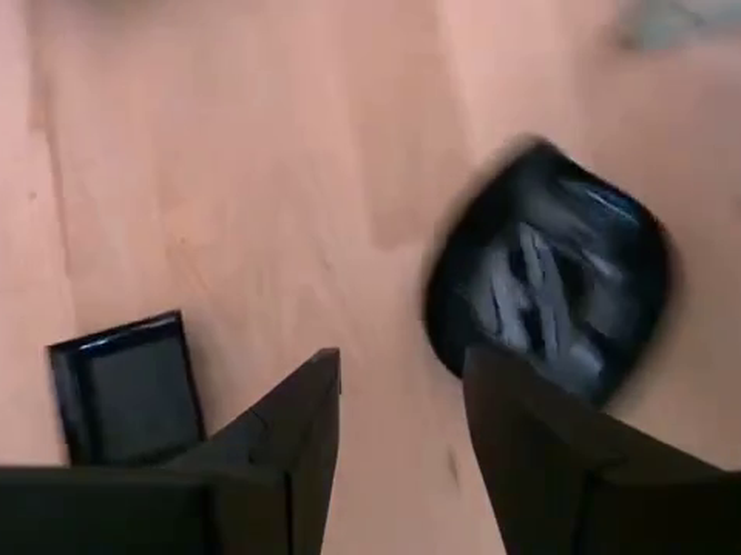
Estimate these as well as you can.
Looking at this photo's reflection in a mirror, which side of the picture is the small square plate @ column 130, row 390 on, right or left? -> right
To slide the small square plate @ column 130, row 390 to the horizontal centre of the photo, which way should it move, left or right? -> right
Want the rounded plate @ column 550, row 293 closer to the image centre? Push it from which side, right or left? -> right
